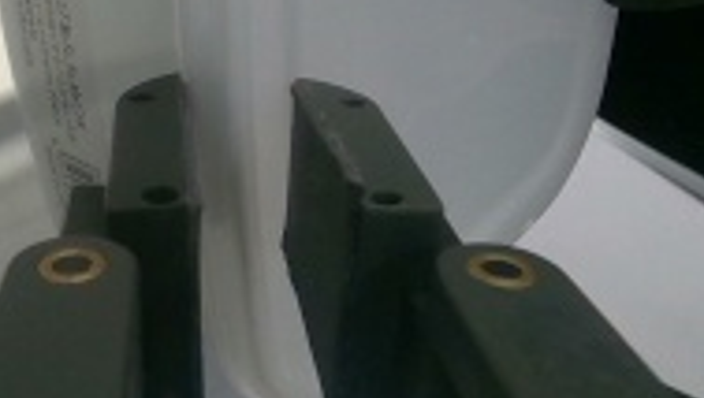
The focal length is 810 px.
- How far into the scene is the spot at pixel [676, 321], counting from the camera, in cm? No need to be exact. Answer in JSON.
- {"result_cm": 49}
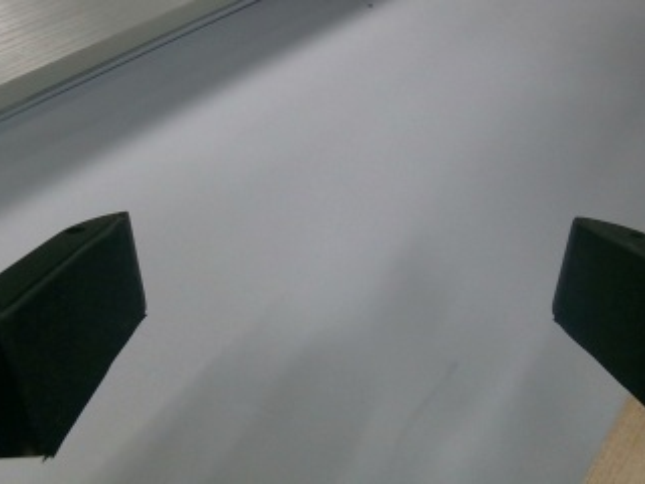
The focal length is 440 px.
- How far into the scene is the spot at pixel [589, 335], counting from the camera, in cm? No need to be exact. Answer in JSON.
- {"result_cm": 9}
